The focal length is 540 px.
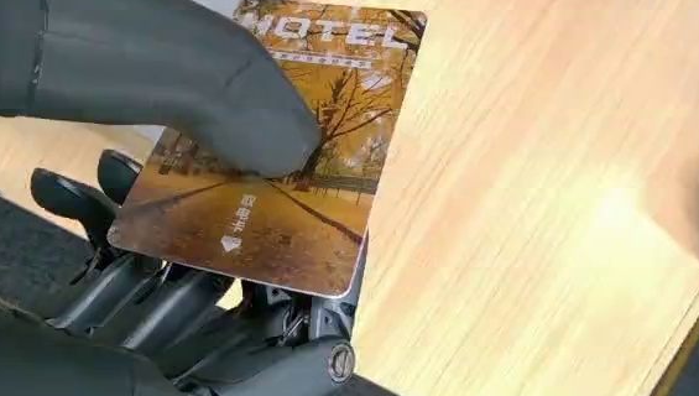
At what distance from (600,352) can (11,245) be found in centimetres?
89.8

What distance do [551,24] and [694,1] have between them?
0.123 meters

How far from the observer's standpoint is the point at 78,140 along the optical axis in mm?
229

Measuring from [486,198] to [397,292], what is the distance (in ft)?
0.263

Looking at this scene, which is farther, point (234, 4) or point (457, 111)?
point (457, 111)

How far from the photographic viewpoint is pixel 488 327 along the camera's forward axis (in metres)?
0.356

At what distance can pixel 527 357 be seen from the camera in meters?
0.377

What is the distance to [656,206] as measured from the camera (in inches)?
16.05

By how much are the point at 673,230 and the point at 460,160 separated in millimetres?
210

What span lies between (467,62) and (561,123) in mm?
82

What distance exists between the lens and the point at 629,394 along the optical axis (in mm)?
436

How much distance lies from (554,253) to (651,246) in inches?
3.79

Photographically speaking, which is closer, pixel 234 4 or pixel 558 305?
pixel 234 4

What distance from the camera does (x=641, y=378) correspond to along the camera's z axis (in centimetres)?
43.9

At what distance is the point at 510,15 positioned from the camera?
320 millimetres

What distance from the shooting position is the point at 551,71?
0.340 metres

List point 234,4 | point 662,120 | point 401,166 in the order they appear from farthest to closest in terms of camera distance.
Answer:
point 662,120
point 401,166
point 234,4

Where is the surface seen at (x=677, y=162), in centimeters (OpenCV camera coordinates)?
(23.6, -2.5, 40.9)

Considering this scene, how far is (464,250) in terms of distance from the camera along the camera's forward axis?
1.100 ft

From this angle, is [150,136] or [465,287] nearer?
[150,136]

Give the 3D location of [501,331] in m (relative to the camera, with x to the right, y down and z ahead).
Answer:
(0.101, 0.089, 0.361)

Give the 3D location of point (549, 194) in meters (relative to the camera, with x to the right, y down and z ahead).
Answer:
(0.129, -0.001, 0.359)

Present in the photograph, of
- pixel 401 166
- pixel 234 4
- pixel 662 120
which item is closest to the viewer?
pixel 234 4
